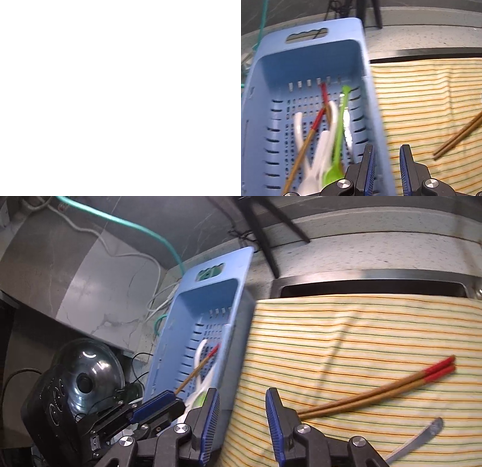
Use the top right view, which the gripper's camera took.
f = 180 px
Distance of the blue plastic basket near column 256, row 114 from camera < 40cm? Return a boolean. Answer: true
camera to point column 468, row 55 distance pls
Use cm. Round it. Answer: I'd say 34cm.
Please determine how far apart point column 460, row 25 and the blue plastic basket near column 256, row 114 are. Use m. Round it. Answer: Just about 0.52m.
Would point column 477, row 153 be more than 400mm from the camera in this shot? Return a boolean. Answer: false
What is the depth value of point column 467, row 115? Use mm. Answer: Close to 215mm.
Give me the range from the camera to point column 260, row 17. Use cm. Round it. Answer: About 33cm from the camera.
